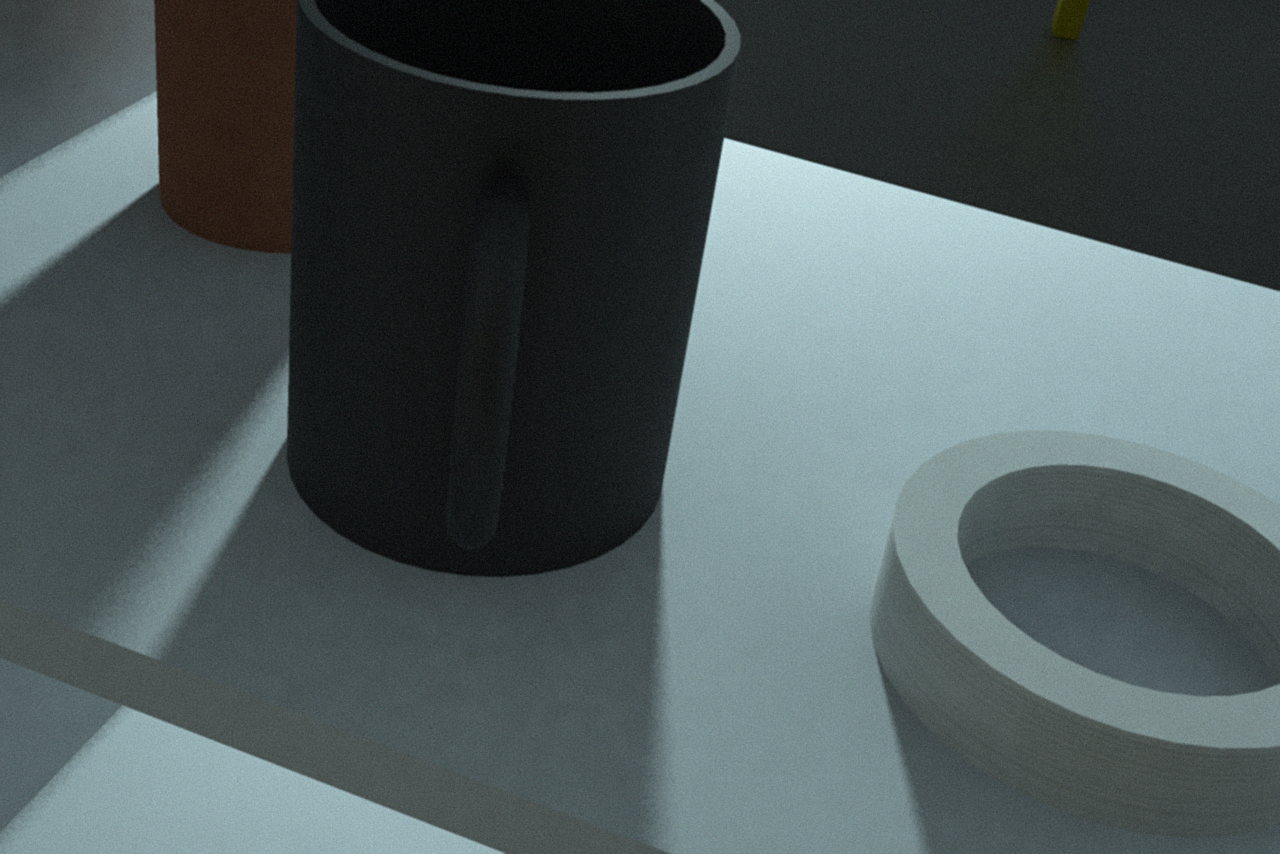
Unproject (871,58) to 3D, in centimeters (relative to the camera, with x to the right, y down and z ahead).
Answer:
(44.3, -70.6, 319.0)

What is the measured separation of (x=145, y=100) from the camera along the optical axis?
1.736ft

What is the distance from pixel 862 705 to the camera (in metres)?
0.34

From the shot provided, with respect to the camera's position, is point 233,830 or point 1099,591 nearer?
point 1099,591

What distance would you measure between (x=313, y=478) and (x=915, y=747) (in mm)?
140

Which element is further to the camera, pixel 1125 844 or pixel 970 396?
pixel 970 396

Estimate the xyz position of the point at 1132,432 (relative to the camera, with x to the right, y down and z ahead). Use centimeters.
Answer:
(13.1, 0.1, 44.2)

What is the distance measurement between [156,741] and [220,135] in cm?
28.1

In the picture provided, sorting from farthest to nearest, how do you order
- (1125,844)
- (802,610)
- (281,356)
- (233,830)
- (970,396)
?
(233,830), (970,396), (281,356), (802,610), (1125,844)

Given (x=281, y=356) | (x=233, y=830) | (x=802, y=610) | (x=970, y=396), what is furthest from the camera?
(x=233, y=830)

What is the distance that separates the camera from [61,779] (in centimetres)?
60.8

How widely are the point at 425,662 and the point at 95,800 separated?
0.32 metres

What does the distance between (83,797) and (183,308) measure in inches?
9.97

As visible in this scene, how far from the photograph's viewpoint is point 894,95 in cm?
304.7

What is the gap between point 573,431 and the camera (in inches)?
13.42

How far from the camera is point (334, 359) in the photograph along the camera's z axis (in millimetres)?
340

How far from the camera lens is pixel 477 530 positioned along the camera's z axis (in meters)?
0.31

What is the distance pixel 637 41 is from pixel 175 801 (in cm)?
36.6

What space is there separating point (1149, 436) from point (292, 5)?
0.818 ft

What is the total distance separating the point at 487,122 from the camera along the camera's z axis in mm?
298

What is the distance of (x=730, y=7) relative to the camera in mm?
3321

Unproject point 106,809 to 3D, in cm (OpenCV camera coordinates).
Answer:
(-19.2, 13.8, 60.0)
